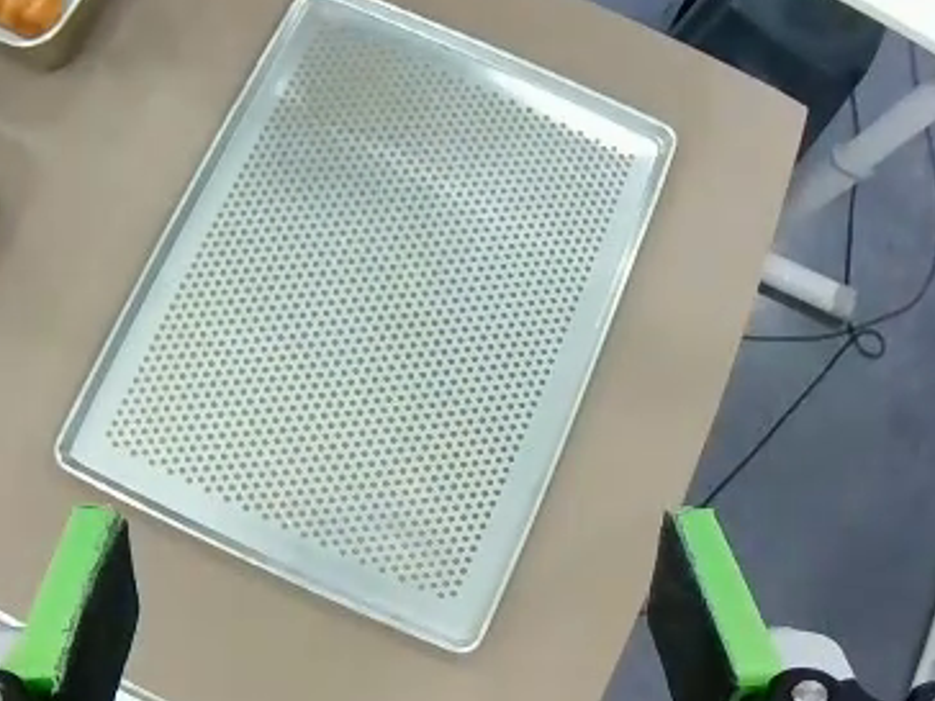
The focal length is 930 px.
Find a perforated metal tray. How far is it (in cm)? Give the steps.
Location: (342, 371)
Edges: (259, 564), (488, 48)
Span in pixels = √((488 − 259)² + (564 − 48)²) = 565 px
Real span ≈ 40.5 cm
Depth = focal length × real span / span in pixels = 930 × 40.5 / 565 = 66.7 cm
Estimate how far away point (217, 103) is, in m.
0.669
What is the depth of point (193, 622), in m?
0.571
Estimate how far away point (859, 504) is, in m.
1.506
